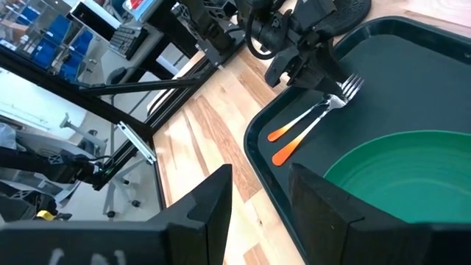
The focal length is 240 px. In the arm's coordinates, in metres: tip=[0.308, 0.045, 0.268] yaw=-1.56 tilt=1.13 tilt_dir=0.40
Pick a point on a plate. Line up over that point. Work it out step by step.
Plate: pixel (405, 171)
Where the gripper would land: (393, 258)
Gap right in the picture ≈ 0.049 m
Gap up in the picture ≈ 0.097 m
Picture right, in the arm's axes = (cos(yaw), sin(yaw)) = (cos(-1.56), sin(-1.56)) = (0.011, -1.000)
Picture up, in the arm's axes = (-sin(yaw), cos(yaw)) = (1.000, 0.011)
Move = gap right × picture right + gap up × picture up = 0.049 × (0.011, -1.000) + 0.097 × (1.000, 0.011) = (0.098, -0.048) m
New position = tip + move = (0.308, 0.045) + (0.098, -0.048) = (0.406, -0.003) m
Length of the move = √(0.098² + (-0.048)²) = 0.109 m
Lined up before the move (within 0.02 m)? 0.109 ≥ 0.02, so no
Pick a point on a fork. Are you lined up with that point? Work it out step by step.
Fork: pixel (352, 85)
Where the gripper would land: (393, 258)
Gap right in the picture ≈ 0.030 m (measured parallel to the ground, though from here the point appears left of the landing spot)
Gap up in the picture ≈ 0.273 m
Picture right, in the arm's axes = (cos(yaw), sin(yaw)) = (cos(-1.56), sin(-1.56)) = (0.011, -1.000)
Picture up, in the arm's axes = (-sin(yaw), cos(yaw)) = (1.000, 0.011)
Move = gap right × picture right + gap up × picture up = 0.030 × (0.011, -1.000) + 0.273 × (1.000, 0.011) = (0.273, -0.027) m
New position = tip + move = (0.308, 0.045) + (0.273, -0.027) = (0.581, 0.018) m
Length of the move = √(0.273² + (-0.027)²) = 0.274 m
Lined up (within 0.02 m)? 0.274 ≥ 0.02, so no
